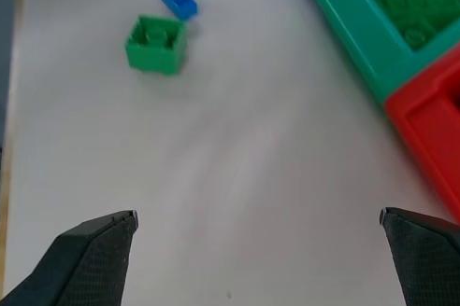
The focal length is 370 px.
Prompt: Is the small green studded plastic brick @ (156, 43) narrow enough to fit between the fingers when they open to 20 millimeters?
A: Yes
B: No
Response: B

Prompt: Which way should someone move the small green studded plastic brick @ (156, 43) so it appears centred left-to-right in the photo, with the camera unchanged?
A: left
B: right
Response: B

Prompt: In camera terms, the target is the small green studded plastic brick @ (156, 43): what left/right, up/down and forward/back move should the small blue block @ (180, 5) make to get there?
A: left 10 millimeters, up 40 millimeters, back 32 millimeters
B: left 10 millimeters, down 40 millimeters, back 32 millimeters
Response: B

